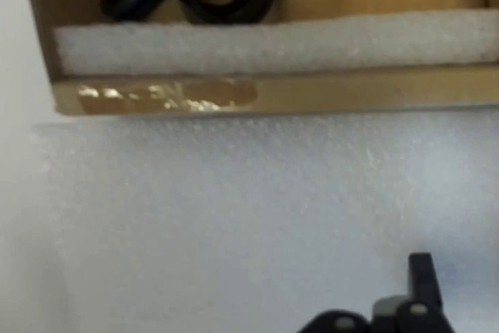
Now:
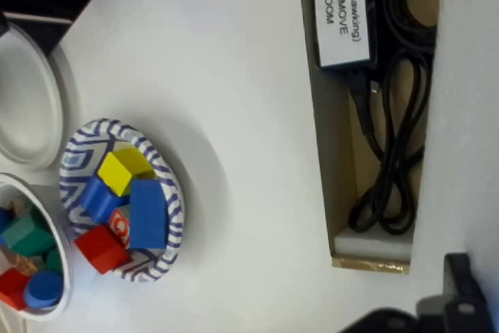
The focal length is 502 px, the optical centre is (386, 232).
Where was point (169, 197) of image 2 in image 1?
out of view
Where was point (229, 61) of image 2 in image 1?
out of view
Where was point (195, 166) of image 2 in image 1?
out of view
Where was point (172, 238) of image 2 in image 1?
out of view
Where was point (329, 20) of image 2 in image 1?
out of view
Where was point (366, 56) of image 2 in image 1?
out of view
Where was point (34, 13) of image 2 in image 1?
out of view
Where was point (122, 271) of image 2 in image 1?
out of view
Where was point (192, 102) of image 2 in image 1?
out of view
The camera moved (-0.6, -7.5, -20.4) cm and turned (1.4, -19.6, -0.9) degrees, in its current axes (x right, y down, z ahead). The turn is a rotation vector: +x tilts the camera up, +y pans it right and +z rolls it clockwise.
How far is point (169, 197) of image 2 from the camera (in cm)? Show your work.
Same point in image 1: out of view, so can't triangulate
Estimated depth ≈ 42.4 cm
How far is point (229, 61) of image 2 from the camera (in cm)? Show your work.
Same point in image 1: out of view, so can't triangulate
Estimated depth ≈ 40.5 cm
